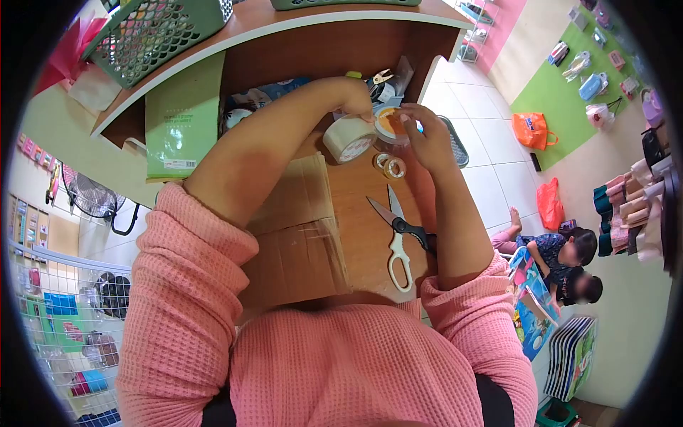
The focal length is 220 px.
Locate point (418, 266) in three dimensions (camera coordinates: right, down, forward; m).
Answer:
(0.140, 0.084, 0.382)

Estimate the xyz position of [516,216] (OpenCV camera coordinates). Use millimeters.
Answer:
(1092, -27, 1062)

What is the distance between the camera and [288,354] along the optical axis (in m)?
0.197

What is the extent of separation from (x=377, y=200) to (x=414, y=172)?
4.09 inches

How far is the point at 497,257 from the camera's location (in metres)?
0.288

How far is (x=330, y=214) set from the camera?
0.993 ft

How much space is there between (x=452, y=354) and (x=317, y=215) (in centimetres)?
25.7

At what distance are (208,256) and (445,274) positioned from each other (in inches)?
13.44

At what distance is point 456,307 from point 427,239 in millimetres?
142

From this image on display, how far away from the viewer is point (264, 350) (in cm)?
19.6

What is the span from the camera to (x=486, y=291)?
0.269m

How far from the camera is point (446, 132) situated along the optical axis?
31.2cm

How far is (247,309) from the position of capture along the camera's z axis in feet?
0.918

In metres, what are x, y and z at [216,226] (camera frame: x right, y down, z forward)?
(-0.105, 0.005, 0.160)

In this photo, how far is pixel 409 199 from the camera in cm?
41.1

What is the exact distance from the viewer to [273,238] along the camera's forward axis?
30.1 cm
